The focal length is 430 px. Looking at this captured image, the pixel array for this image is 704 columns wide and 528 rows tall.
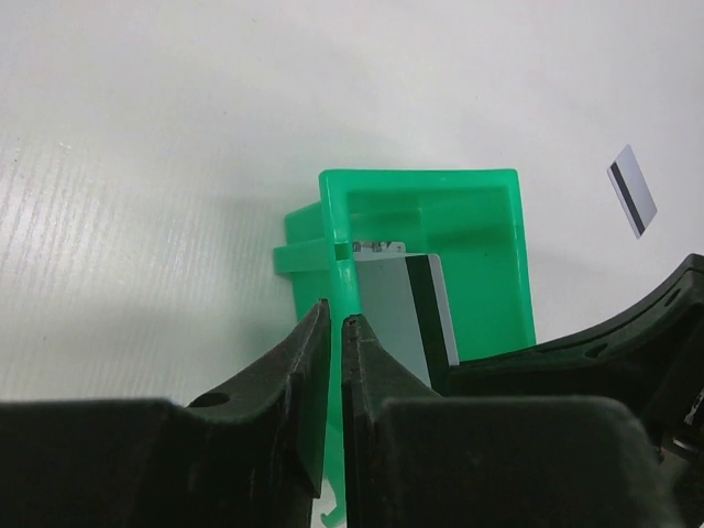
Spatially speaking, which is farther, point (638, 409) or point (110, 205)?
point (110, 205)

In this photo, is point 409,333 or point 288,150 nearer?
point 409,333

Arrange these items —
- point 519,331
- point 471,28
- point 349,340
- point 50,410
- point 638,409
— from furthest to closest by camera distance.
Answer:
point 471,28
point 519,331
point 638,409
point 349,340
point 50,410

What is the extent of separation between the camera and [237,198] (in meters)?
0.241

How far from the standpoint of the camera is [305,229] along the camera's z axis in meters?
0.224

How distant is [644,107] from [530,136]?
0.198m

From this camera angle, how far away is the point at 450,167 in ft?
1.056

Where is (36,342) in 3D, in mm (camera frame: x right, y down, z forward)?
(-145, 33, 194)

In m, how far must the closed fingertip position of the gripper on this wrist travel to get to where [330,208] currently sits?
0.055

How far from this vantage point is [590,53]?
414mm

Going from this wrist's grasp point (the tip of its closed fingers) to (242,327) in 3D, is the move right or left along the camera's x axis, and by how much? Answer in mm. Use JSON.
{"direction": "left", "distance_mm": 56}

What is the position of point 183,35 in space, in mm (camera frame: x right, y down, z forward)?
(-92, -126, 229)

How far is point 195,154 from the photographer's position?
0.230 metres

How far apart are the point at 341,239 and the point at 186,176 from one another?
0.101m

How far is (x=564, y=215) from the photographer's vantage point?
0.384m

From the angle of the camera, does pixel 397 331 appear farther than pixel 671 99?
No

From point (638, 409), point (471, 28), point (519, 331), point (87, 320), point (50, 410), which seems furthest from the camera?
point (471, 28)

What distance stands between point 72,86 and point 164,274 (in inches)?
3.90

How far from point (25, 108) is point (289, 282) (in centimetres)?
15.1

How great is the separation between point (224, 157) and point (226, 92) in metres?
0.037

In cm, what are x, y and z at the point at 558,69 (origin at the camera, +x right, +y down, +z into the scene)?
(18.5, -18.2, 38.8)

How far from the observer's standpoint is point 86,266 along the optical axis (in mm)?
204

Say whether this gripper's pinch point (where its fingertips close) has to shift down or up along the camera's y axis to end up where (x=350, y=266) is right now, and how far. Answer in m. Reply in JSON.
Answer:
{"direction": "up", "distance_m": 0.020}

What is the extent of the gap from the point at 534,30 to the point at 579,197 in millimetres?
153

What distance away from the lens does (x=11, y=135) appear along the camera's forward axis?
0.628 feet

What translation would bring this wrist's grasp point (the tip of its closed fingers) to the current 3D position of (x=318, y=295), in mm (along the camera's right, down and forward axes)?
(-12, -5, 73)

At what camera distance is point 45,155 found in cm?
19.7
